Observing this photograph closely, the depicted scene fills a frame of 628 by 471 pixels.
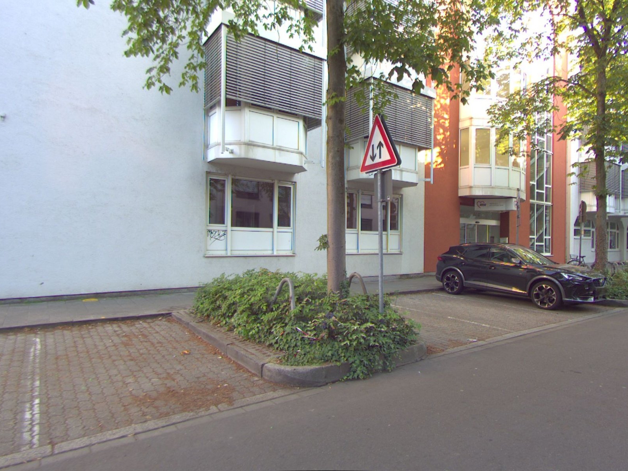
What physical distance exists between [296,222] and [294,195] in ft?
2.60

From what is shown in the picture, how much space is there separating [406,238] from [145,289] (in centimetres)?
920

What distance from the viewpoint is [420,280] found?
13.1m

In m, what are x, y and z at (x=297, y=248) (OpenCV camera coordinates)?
(-0.50, 0.39, 11.80)

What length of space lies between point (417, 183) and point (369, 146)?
400 inches

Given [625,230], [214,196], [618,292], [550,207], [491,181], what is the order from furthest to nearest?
1. [625,230]
2. [550,207]
3. [491,181]
4. [214,196]
5. [618,292]

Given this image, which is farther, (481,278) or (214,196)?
(214,196)

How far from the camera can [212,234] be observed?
1039cm

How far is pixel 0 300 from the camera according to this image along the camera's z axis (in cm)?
787

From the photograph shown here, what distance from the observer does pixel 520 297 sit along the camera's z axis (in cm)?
1063

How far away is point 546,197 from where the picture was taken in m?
22.1

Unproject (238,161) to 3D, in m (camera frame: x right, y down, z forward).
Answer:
(-2.02, -1.91, 10.40)

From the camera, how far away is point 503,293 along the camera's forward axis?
11.2 metres

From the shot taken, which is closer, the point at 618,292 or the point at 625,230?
the point at 618,292

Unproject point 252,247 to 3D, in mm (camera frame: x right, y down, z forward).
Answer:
(-1760, 311, 11060)

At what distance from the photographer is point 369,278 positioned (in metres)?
13.4

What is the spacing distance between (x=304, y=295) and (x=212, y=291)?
1.98 meters

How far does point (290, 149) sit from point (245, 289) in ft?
17.2

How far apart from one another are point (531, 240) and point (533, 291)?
43.2 ft

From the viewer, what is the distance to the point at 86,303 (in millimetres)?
8467

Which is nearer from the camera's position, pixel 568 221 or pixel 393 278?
pixel 393 278

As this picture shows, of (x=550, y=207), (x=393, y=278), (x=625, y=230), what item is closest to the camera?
(x=393, y=278)

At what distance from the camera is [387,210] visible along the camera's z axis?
14116 millimetres
